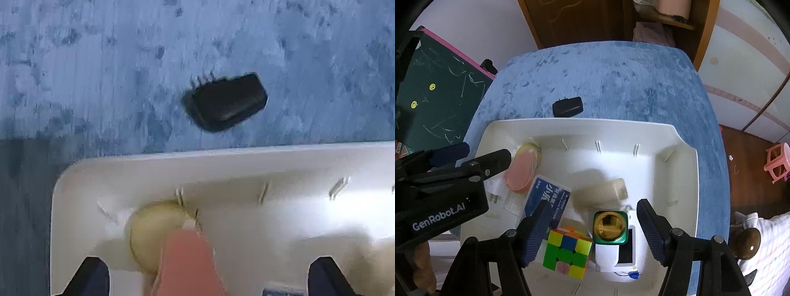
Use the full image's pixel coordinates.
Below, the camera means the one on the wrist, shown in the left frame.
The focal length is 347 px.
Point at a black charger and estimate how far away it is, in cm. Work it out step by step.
Location: (224, 101)
Edge pixels: (215, 79), (237, 124)
Size in the image = sqrt((237 - 215)^2 + (124 - 79)^2) = 50 px
Physical size ≈ 4.1 cm
Depth = focal length * physical size / size in the image = 347 * 4.1 / 50 = 28.5 cm
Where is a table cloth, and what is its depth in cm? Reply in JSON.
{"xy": [205, 11], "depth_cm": 32.6}
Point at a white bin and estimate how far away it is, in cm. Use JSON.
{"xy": [69, 225], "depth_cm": 18.5}
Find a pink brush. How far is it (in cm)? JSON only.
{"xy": [188, 283], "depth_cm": 19.7}
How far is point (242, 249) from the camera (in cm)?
24.6
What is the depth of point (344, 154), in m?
0.190
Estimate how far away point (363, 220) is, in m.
0.251
